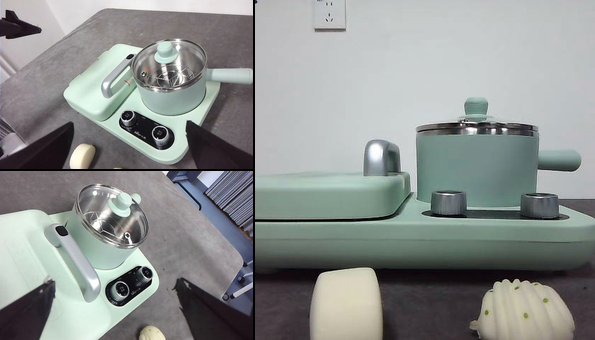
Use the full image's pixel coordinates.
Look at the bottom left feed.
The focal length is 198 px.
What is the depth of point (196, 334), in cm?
9.8
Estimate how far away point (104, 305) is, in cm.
32.0
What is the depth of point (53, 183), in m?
0.58
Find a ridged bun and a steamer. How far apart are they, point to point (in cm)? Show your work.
Ridged bun: at (151, 334), depth ≈ 40.3 cm
Steamer: at (100, 254), depth ≈ 36.5 cm
Gap across the image ≈ 19.4 cm
Depth gap = 40.3 − 36.5 = 3.8 cm
Distance = √(gap across the image² + depth gap²) = √(19.4² + 3.8²) = 19.8 cm
